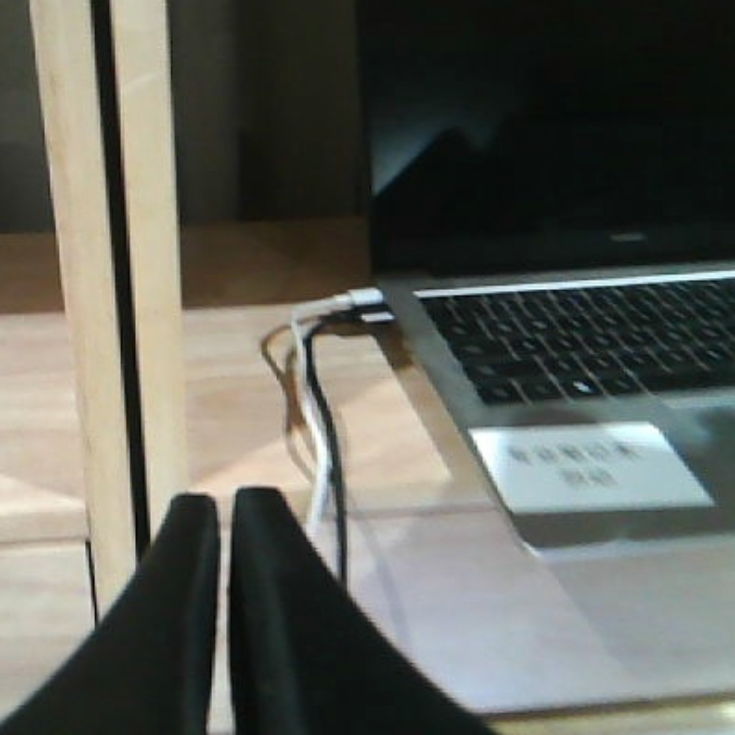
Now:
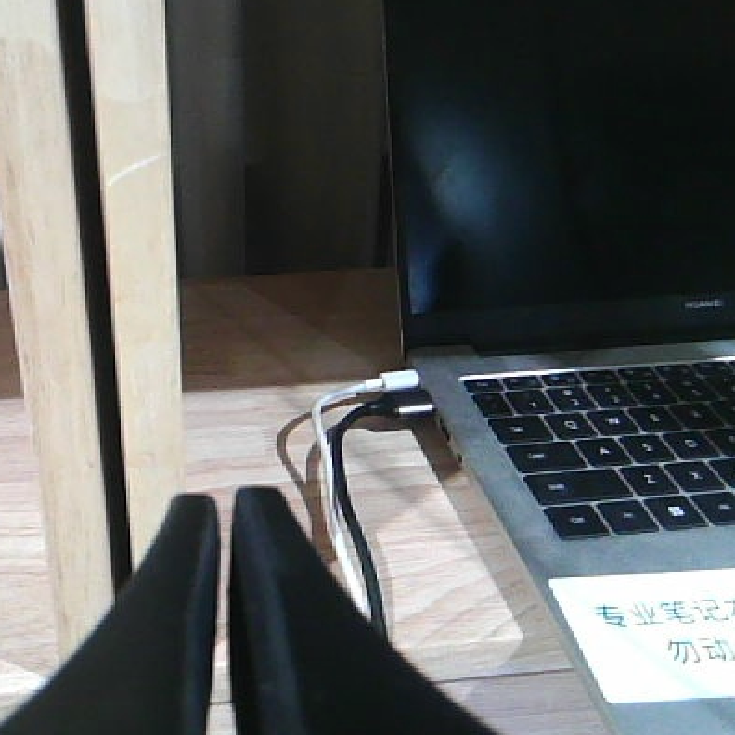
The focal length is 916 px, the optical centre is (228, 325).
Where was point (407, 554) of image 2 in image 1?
[363, 421]
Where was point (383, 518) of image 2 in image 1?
[345, 397]
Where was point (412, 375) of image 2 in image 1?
[376, 292]
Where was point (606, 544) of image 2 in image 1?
[521, 409]
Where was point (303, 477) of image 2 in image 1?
[282, 370]
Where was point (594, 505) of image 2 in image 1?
[516, 383]
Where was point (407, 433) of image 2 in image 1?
[369, 338]
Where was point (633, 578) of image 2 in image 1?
[540, 430]
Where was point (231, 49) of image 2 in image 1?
[227, 25]
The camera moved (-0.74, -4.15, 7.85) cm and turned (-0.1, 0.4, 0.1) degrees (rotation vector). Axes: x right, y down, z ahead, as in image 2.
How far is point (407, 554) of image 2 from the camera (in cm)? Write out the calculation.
Match in image 1: (363, 421)
Lens distortion: small
With the camera's turn undone = (363, 421) rotated by (0.1, -0.4, -0.1) degrees = (357, 419)
Disparity in y = 419 − 554 = -135 px
Pixels from centre = 419 − 325 = 94 px
Depth = (focal length × move down − pixels from centre × move ahead) ÷ disparity = (916 × (-4.15) − 94 × 7.85) ÷ (-135) = (-3801.4 − 737.9) ÷ (-135) = -4539.3 ÷ (-135) = 33.6 cm
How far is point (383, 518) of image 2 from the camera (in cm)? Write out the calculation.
Match in image 1: (345, 397)
Lens distortion: small
With the camera's turn undone = (345, 397) rotated by (0.1, -0.4, -0.1) degrees = (339, 395)
Disparity in y = 395 − 518 = -123 px
Pixels from centre = 395 − 325 = 70 px
Depth = (focal length × move down − pixels from centre × move ahead) ÷ disparity = (916 × (-4.15) − 70 × 7.85) ÷ (-123) = (-3801.4 − 549.5) ÷ (-123) = -4350.9 ÷ (-123) = 35.4 cm
